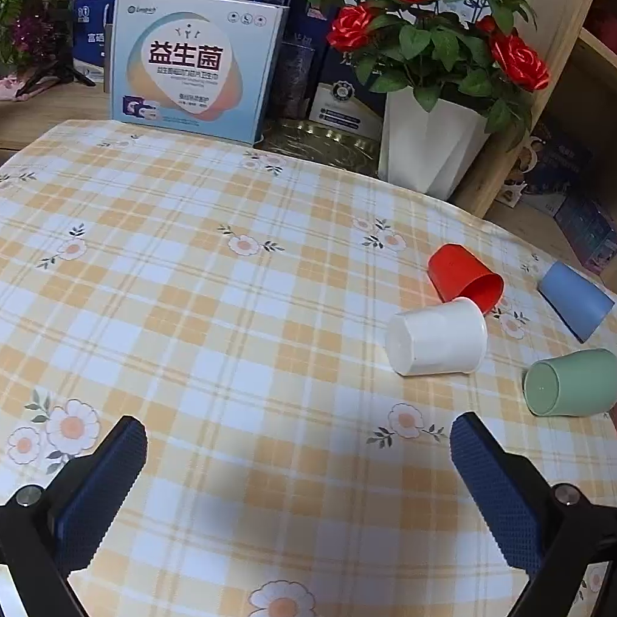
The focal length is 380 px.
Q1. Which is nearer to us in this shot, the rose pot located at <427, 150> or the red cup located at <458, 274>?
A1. red cup

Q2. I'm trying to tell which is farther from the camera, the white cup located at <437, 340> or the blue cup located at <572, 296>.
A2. blue cup

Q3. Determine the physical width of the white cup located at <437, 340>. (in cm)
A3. 5.1

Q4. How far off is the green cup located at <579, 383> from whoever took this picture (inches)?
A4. 10.2

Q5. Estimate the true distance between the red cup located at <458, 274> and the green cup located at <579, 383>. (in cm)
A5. 15.7

